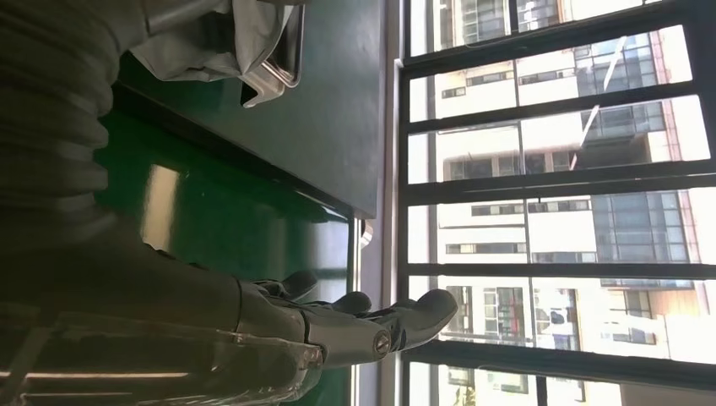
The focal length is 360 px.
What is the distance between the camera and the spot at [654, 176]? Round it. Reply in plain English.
The camera is separated from the spot at [654, 176] by 148 centimeters.
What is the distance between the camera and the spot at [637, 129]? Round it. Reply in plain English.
The camera is separated from the spot at [637, 129] by 152 centimeters.
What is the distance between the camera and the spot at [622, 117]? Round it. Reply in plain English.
The camera is separated from the spot at [622, 117] by 155 centimeters.
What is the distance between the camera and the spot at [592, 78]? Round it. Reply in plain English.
The camera is separated from the spot at [592, 78] by 159 centimeters.
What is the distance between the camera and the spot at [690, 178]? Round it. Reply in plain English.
The camera is separated from the spot at [690, 178] by 144 centimeters.
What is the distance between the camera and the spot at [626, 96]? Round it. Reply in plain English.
The camera is separated from the spot at [626, 96] by 154 centimeters.
